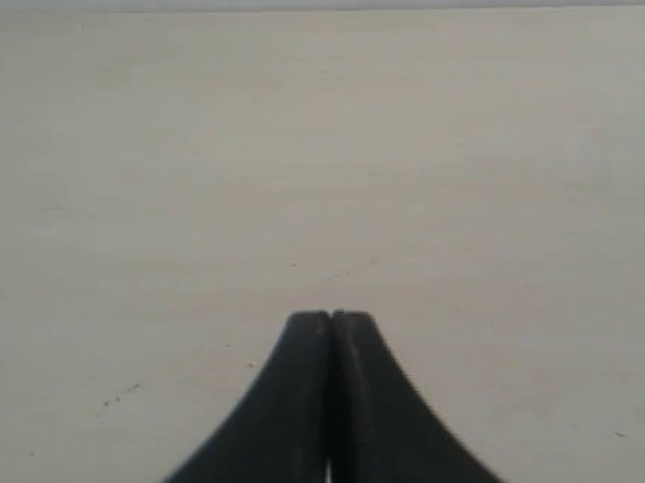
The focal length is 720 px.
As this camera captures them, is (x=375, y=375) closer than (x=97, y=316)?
Yes

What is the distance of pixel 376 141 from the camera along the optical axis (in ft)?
1.57

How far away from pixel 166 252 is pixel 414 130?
0.19m

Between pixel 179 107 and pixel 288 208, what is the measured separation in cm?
15.0

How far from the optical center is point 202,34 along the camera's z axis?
2.025ft

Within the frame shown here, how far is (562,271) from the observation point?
376 mm

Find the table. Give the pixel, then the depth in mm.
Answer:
[478,148], 466 mm

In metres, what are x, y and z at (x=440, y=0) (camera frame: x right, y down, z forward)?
(0.109, -0.222, 0.647)

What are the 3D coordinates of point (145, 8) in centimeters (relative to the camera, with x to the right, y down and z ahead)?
(-16.6, -21.8, 66.1)

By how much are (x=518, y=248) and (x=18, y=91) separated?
0.40 m

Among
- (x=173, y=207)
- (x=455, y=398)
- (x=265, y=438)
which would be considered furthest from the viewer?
(x=173, y=207)

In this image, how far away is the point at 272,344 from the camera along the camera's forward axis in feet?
1.14

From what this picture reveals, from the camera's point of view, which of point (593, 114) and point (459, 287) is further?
point (593, 114)

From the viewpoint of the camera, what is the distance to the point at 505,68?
0.55m

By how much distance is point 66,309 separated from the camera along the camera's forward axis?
373 mm

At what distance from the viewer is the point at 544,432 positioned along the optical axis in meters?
0.31

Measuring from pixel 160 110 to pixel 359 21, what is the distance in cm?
20.8

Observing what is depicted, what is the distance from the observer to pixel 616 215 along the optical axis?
1.336 feet
